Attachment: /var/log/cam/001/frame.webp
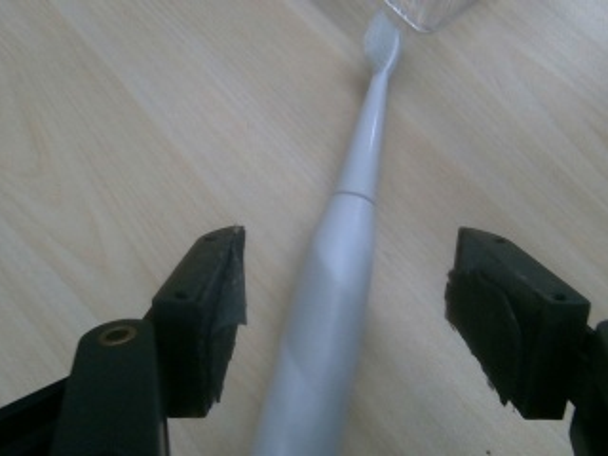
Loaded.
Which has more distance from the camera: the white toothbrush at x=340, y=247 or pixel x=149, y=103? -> pixel x=149, y=103
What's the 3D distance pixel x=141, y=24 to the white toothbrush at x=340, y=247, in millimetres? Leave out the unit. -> 134
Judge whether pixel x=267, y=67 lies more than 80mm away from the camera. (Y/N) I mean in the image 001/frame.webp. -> Y
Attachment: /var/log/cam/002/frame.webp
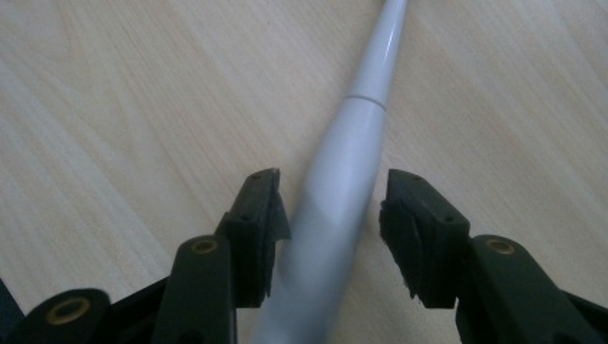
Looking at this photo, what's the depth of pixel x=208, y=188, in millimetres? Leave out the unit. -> 122
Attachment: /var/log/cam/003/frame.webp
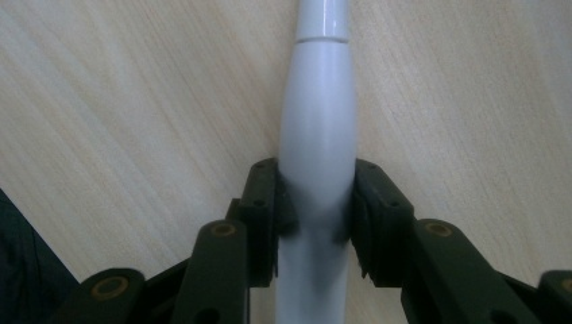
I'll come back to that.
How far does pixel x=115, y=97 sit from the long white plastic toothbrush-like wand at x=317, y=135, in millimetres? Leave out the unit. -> 77
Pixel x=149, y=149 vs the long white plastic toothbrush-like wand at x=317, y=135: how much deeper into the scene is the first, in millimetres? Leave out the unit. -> 29
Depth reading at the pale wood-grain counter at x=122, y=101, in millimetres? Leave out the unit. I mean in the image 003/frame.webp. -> 107
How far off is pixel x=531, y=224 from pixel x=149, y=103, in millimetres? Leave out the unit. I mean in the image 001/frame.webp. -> 162
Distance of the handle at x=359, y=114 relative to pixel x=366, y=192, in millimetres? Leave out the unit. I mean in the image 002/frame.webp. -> 24
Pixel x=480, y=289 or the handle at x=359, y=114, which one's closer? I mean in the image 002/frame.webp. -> pixel x=480, y=289
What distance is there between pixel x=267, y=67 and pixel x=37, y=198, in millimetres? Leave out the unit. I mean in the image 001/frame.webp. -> 105
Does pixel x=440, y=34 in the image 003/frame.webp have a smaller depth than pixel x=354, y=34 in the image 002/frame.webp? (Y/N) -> Y
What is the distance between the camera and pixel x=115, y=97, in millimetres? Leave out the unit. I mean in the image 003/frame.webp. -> 107
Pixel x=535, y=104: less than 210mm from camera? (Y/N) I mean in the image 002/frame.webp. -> Y
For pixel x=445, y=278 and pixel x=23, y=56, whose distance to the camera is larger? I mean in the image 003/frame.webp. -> pixel x=23, y=56
